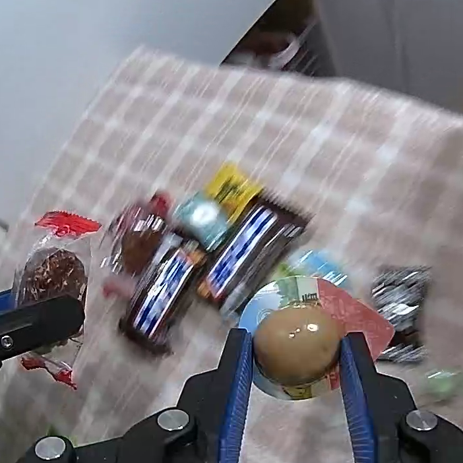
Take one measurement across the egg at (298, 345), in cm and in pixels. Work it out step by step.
Actual size ~ 2.4 cm
Edge pixels: (292, 306), (305, 384)
Apparent size = sqrt((305 - 292)**2 + (384 - 306)**2) = 79 px
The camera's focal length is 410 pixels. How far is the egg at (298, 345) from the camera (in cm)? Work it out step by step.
Depth = focal length * actual size / apparent size = 410 * 2.4 / 79 = 12.5 cm
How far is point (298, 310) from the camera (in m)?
0.124
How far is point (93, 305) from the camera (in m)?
0.265
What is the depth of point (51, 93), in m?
0.341
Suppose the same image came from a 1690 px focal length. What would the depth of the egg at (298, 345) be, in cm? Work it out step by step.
Depth = focal length * actual size / apparent size = 1690 * 2.4 / 79 = 51.3 cm
